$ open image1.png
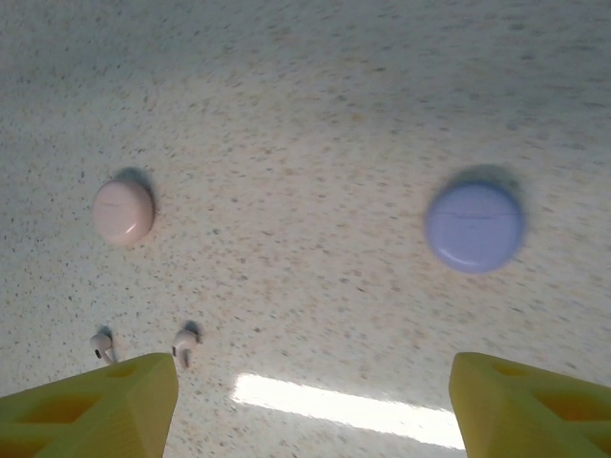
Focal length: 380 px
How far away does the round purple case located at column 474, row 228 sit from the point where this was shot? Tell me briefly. Somewhere near 19.0 cm.
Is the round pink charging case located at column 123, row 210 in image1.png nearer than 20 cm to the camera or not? Nope.
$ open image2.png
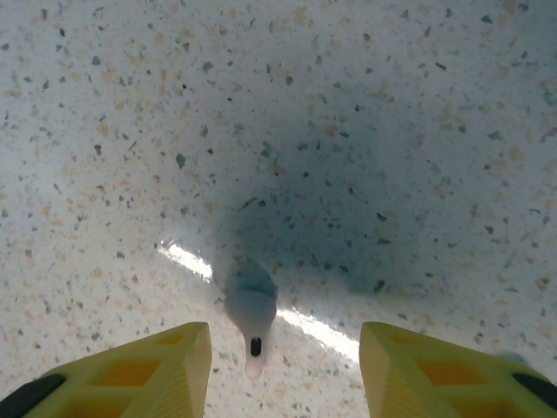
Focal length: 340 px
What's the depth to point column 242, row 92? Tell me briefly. Around 9.9 cm.
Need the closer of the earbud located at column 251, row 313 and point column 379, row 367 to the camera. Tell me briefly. Going with point column 379, row 367.
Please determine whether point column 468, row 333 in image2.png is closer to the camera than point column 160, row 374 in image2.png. Nope.
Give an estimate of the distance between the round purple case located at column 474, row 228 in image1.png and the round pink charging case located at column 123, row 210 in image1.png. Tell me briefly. Estimated: 23.2 cm.
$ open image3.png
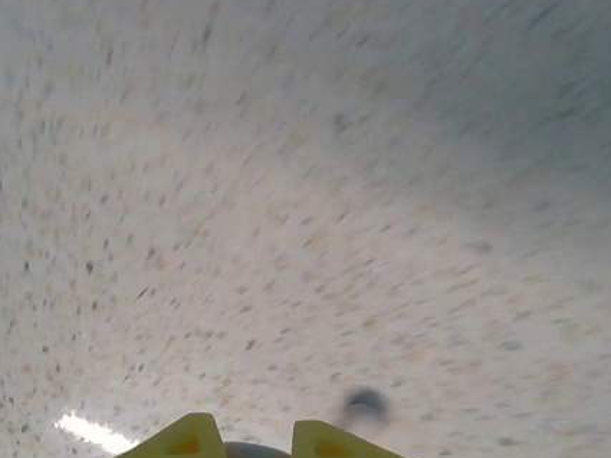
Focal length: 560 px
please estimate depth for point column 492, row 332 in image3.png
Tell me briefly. 21.9 cm or so.
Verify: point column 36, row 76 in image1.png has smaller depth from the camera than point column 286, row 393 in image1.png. Nope.
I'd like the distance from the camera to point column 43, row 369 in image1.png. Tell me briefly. Somewhere near 32.7 cm.
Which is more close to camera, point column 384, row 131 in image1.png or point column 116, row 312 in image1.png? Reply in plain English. Point column 384, row 131 in image1.png, by the look of it.
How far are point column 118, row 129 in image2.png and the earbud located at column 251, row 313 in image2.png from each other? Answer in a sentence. I'd say 7.1 cm.
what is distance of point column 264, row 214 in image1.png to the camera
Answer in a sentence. It's roughly 25.1 cm from the lens.
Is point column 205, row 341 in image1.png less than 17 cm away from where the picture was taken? Nope.
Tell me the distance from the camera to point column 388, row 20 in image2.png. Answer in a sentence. Its depth is about 9.0 cm.
